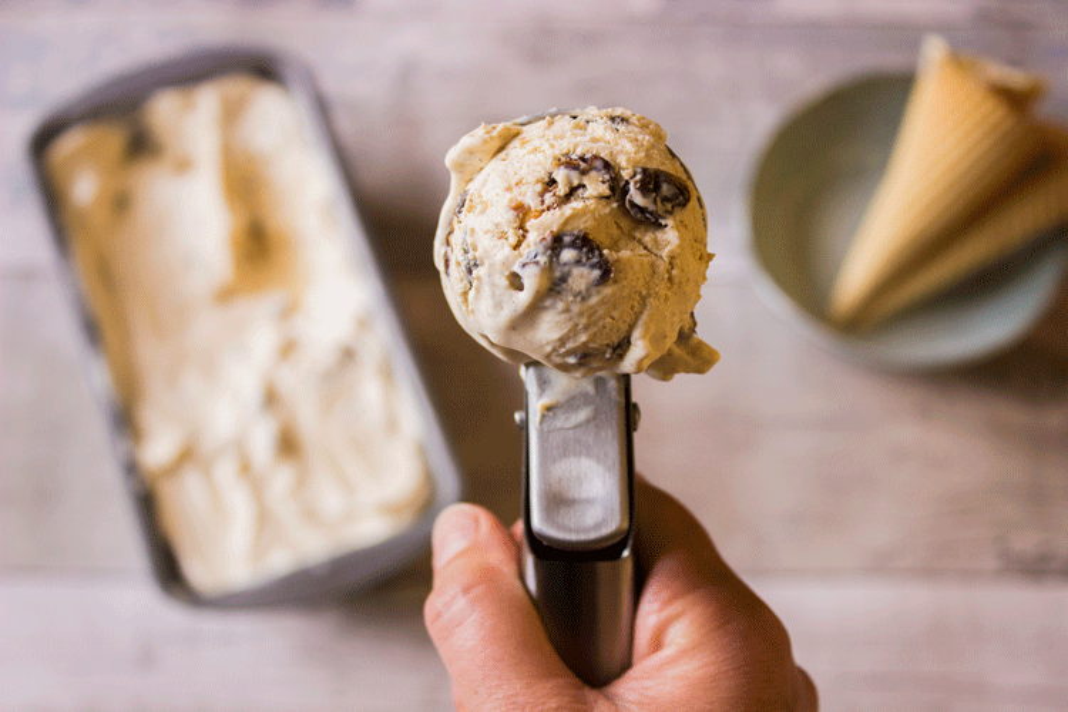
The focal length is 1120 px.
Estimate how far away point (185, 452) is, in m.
0.461
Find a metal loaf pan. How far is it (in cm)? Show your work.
Pixel: (385, 321)
Edge pixels: (158, 64), (342, 590)
Span in the image = sqrt((342 - 158)**2 + (590 - 64)**2) = 557 px
Actual span ~ 22.3 cm
Depth = focal length * actual span / span in the image = 1120 * 22.3 / 557 = 44.8 cm
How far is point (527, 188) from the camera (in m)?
0.263
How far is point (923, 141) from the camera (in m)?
0.457
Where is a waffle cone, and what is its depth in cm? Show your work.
Pixel: (939, 170)
Edge pixels: (839, 323), (1004, 70)
Span in the image = sqrt((1004 - 839)**2 + (323 - 70)**2) = 302 px
Actual span ~ 12.3 cm
Depth = focal length * actual span / span in the image = 1120 * 12.3 / 302 = 45.6 cm
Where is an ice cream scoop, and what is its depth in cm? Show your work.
Pixel: (580, 335)
Edge pixels: (567, 113), (593, 685)
Span in the image = sqrt((593 - 567)**2 + (685 - 113)**2) = 573 px
Actual span ~ 13.7 cm
Depth = focal length * actual span / span in the image = 1120 * 13.7 / 573 = 26.8 cm
